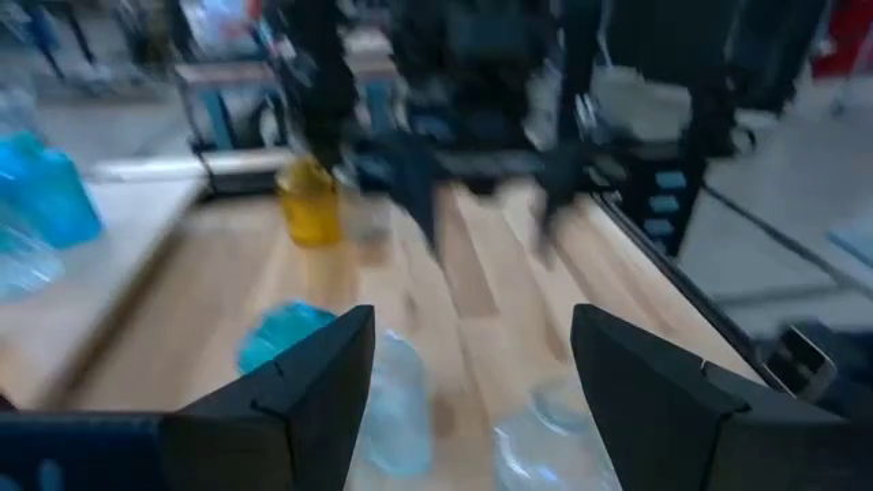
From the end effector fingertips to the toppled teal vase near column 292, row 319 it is 201mm.
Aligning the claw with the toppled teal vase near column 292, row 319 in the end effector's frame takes 104mm left and 82mm down.
